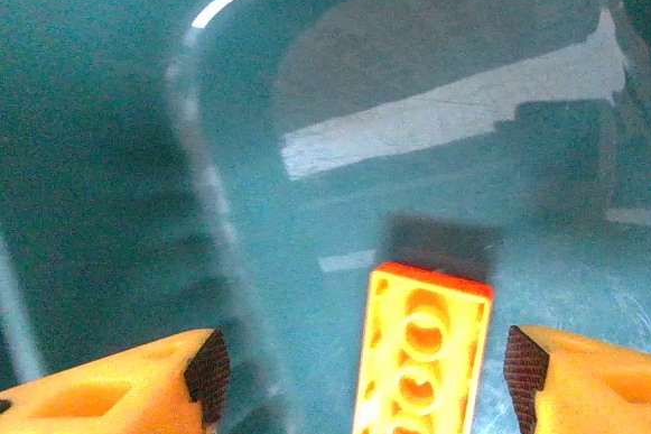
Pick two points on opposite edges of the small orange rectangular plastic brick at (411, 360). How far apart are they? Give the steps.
Actual size ≈ 3.3 cm
Edge pixels: (361, 354), (480, 369)
Size in pixels = √((480 − 361)² + (369 − 354)²) = 120 px
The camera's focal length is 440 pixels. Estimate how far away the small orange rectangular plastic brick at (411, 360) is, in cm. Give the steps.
Distance from the camera = focal length × actual size ÷ size in pixels = 440 × 3.3 ÷ 120 = 12.1 cm
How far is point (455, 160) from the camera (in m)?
0.12
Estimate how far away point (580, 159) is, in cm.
11.0
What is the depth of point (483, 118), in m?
0.12
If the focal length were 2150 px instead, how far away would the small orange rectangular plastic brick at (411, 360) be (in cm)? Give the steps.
Distance from the camera = focal length × actual size ÷ size in pixels = 2150 × 3.3 ÷ 120 = 59.1 cm
